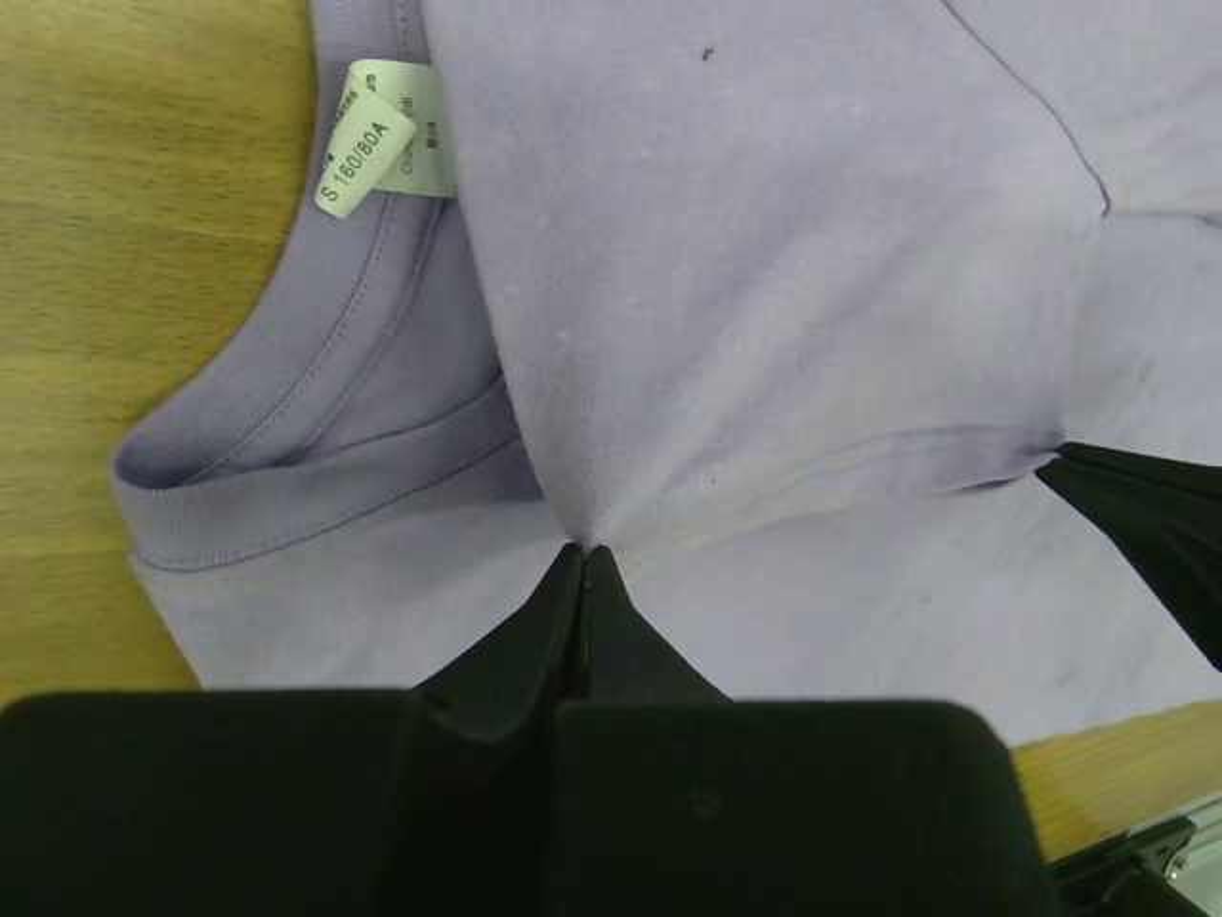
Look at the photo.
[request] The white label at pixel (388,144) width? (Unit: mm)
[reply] That'd be about 24 mm.
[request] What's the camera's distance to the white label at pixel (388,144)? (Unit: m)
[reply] Roughly 0.149 m from the viewpoint.
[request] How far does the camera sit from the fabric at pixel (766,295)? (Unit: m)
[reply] Looks like 0.202 m.
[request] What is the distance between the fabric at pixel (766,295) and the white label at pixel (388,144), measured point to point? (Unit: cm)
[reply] Approximately 10.3 cm.
